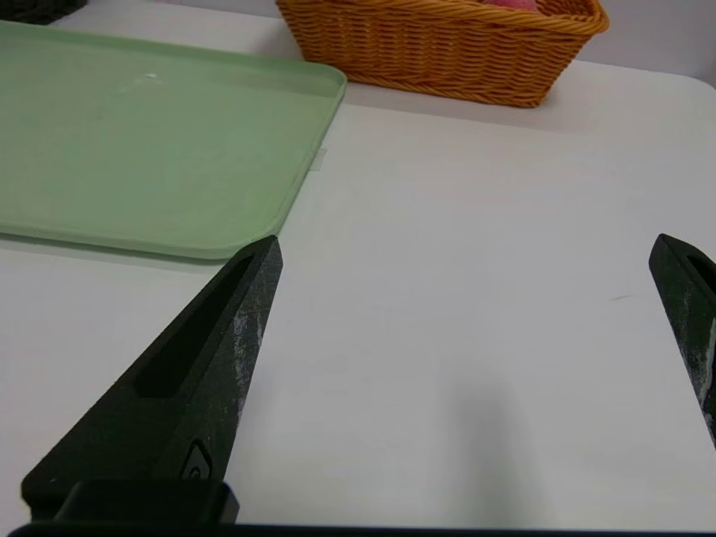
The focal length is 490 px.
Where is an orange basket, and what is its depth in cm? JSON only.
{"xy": [463, 49], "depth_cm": 40.7}
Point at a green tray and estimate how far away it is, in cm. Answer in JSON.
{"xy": [131, 144], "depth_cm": 33.2}
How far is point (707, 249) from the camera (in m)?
0.319
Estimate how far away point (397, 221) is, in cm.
30.3
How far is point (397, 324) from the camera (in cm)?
24.2
